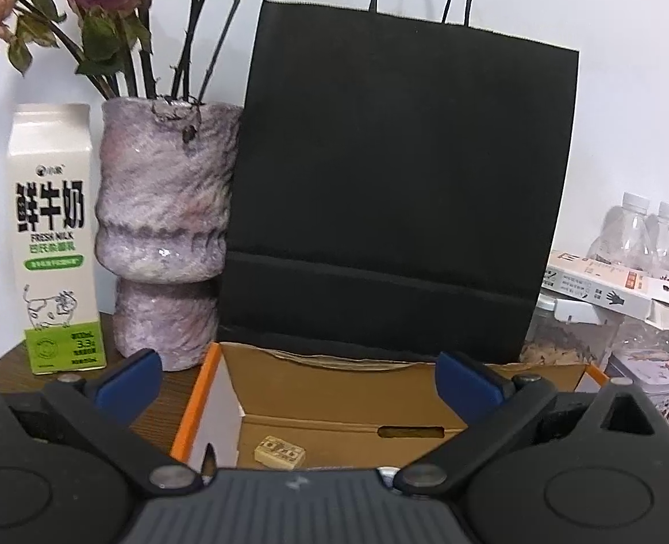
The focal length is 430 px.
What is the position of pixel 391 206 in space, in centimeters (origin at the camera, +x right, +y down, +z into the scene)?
(4.2, -4.8, 31.1)

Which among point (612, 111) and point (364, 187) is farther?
point (612, 111)

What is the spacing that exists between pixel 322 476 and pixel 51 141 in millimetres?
327

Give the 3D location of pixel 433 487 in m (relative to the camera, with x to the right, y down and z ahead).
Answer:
(0.016, 0.034, 0.060)

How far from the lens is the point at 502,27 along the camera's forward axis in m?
0.359

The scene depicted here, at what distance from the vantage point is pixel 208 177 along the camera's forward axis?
1.042ft

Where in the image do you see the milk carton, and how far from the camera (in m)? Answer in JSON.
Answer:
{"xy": [53, 240], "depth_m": 0.285}

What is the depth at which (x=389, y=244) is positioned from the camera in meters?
0.319

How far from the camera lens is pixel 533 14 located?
0.351 metres

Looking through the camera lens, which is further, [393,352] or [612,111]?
[612,111]

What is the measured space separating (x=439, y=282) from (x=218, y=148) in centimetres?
20.1

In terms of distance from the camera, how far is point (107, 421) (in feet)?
0.235

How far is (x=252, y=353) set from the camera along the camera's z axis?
302 mm

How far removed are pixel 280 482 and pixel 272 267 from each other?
272 millimetres

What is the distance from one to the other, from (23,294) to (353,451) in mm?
292

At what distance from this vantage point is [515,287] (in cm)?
32.0

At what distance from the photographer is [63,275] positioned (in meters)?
0.298

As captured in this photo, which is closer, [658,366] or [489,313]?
[489,313]
